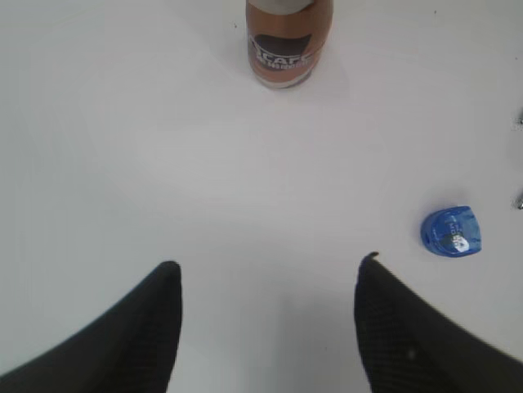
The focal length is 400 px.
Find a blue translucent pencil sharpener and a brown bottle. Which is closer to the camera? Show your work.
Blue translucent pencil sharpener: at (451, 233), depth ≈ 30.2 cm
Brown bottle: at (288, 30), depth ≈ 24.2 cm
Compare the depths: 24.2 < 30.2
Answer: brown bottle
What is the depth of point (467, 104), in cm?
33.3
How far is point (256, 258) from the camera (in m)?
0.321
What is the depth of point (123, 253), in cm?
32.1
